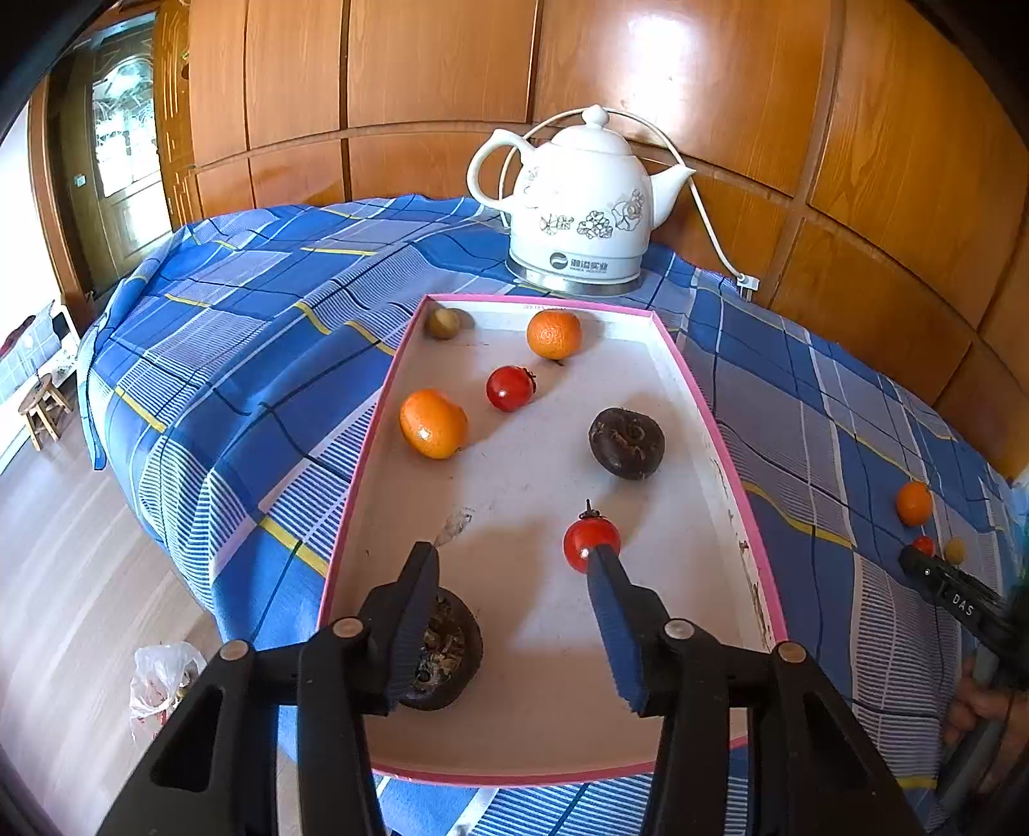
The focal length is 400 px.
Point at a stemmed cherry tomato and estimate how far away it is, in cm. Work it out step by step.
Location: (591, 529)
Edge pixels: (568, 562), (609, 520)
Span in pixels = sqrt((609 - 568)^2 + (562 - 520)^2) = 59 px
Physical span ≈ 2.5 cm
Distance from the camera = focal length * physical span / span in pixels = 400 * 2.5 / 59 = 16.9 cm
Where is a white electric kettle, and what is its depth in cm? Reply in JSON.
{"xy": [584, 207], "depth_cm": 30.9}
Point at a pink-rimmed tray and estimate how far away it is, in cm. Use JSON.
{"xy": [541, 715], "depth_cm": 13.1}
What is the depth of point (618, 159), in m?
0.291
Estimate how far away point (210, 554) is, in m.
0.153
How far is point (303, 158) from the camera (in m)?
0.586
